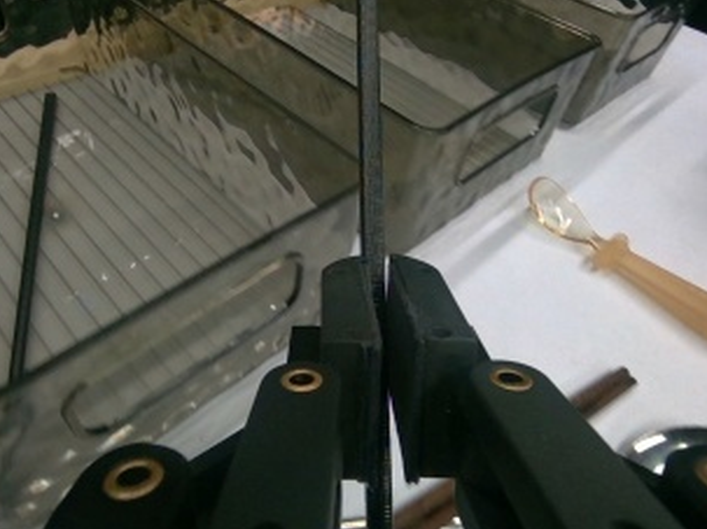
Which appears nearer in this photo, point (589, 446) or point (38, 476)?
point (589, 446)

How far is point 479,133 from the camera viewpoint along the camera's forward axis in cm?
23.0

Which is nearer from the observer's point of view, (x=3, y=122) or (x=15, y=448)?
(x=15, y=448)

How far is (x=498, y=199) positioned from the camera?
0.302 meters

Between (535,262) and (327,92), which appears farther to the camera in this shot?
(535,262)

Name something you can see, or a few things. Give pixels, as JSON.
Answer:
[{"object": "thin black chopstick", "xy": [369, 127]}]

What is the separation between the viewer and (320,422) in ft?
0.203

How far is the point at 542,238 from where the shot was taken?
0.934ft

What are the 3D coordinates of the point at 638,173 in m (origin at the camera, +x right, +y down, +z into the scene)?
(0.187, -0.060, 0.341)

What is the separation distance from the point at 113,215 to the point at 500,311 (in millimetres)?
196

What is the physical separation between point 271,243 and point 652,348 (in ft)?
0.644

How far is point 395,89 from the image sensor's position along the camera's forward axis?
1.184 feet

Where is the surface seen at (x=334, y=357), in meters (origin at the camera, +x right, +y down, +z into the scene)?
(-0.003, 0.014, 0.077)

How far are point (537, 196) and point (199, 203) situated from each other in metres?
0.195

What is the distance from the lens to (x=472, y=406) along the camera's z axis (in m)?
0.070

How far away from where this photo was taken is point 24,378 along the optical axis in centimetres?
11.1

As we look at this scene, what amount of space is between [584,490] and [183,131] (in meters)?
0.261

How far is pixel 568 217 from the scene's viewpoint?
0.976ft
